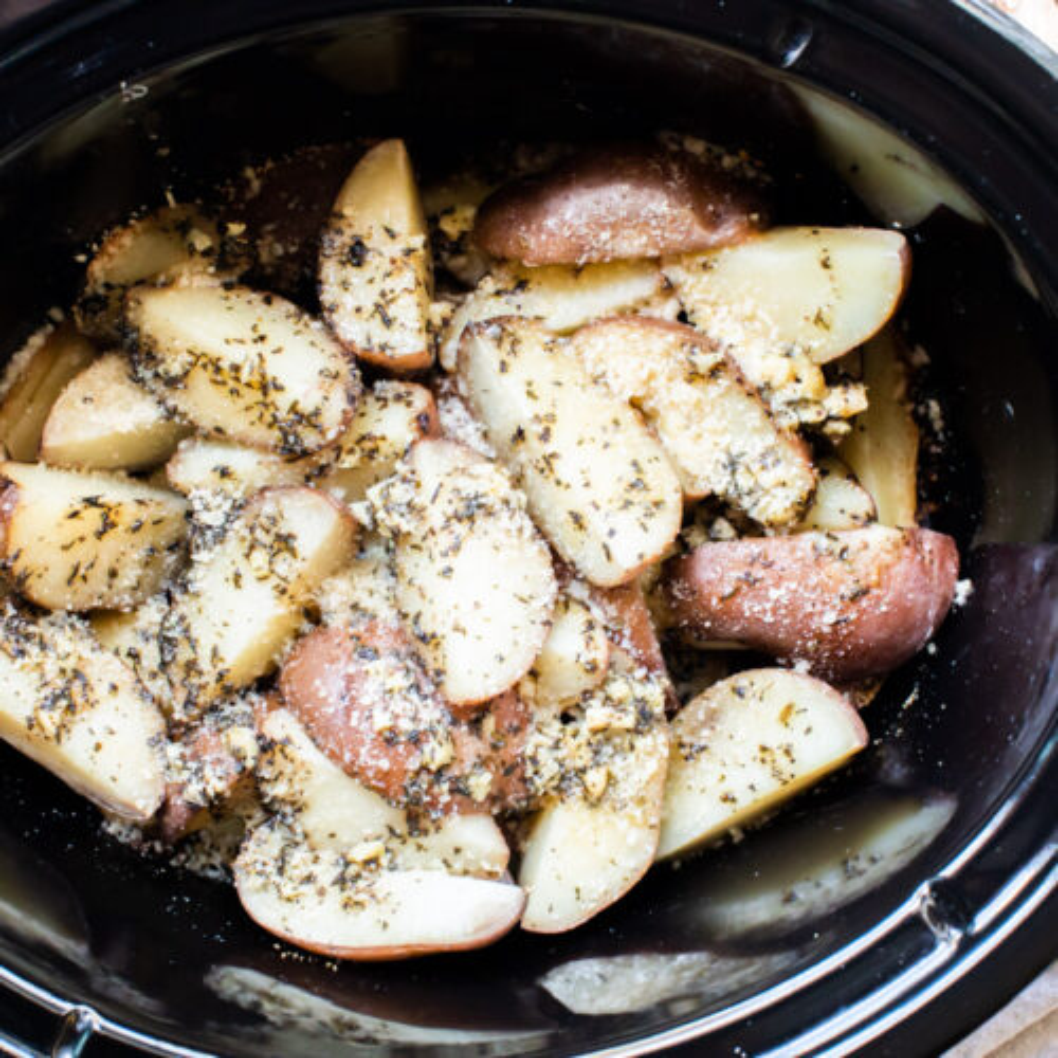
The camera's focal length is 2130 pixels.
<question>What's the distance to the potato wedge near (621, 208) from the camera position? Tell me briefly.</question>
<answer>I'd say 48.8 cm.</answer>
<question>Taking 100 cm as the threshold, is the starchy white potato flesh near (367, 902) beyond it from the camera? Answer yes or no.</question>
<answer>no</answer>
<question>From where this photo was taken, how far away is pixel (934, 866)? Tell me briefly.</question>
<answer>It's 46.2 cm away.</answer>
